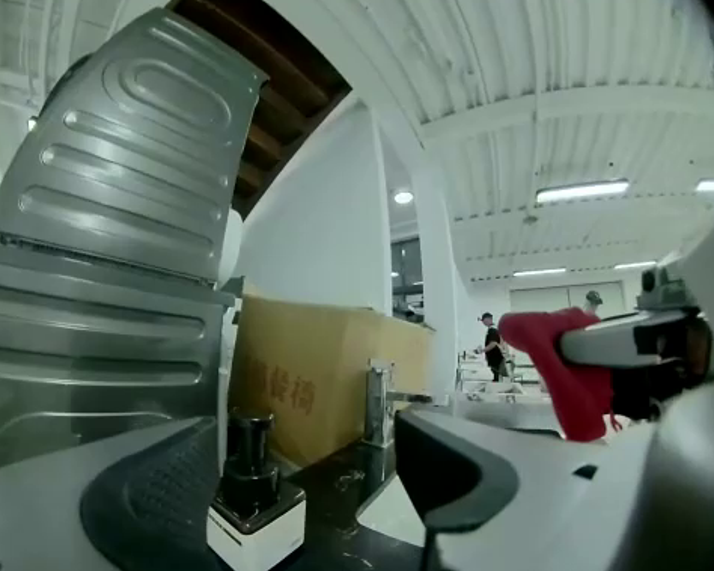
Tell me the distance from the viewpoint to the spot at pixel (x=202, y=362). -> 14.8 inches
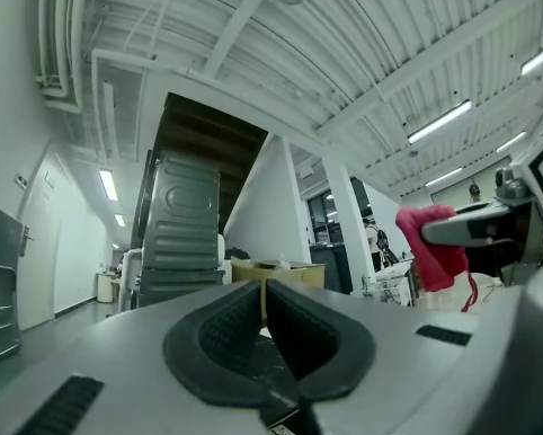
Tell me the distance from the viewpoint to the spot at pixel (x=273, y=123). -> 70.2 inches
